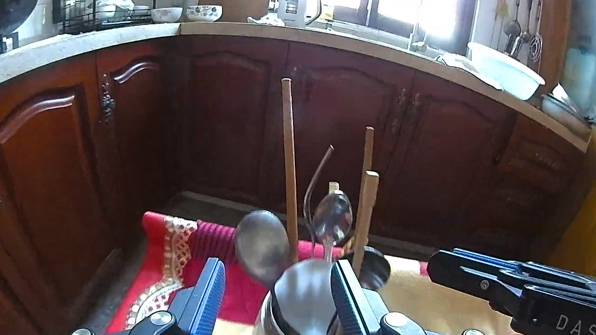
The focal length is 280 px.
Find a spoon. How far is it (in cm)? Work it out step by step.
Location: (333, 212)
Opposite edges: (314, 214), (347, 234)
Span in the image = sqrt((347 - 314)^2 + (234 - 214)^2) = 39 px
Physical span ≈ 2.9 cm
Depth = focal length * physical span / span in the image = 280 * 2.9 / 39 = 20.8 cm
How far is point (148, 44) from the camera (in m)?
0.70
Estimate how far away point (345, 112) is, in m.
0.86
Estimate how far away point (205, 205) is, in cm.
120.0
